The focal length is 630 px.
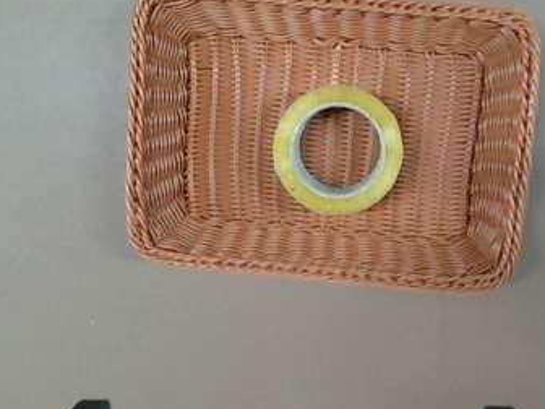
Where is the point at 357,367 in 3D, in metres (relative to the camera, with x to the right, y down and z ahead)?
(0.086, 0.163, 0.624)

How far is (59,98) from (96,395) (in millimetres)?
301

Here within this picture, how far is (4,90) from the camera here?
2.069 ft

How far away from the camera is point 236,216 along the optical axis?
2.018 feet

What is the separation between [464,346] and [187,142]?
33.6 cm

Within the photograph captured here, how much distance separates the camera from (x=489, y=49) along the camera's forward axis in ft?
1.78

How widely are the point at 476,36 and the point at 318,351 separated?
33.5 centimetres

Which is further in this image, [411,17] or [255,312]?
[255,312]

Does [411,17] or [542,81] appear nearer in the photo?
[411,17]

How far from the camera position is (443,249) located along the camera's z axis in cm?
58.1

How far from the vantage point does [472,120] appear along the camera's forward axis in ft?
1.87

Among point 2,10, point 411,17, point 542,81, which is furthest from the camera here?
point 2,10

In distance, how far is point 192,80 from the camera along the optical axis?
0.60m

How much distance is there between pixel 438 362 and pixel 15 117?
478mm

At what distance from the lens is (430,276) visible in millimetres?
545

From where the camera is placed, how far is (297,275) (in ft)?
1.82

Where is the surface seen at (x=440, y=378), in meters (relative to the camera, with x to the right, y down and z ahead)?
(0.168, 0.174, 0.615)

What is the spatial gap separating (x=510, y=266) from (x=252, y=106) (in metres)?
0.28

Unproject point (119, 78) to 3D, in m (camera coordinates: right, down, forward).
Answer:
(-0.144, -0.120, 0.615)

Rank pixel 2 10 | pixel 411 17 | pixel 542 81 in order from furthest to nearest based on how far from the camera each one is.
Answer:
pixel 2 10 → pixel 542 81 → pixel 411 17

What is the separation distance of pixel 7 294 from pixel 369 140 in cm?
39.4

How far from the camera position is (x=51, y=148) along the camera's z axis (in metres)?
0.63
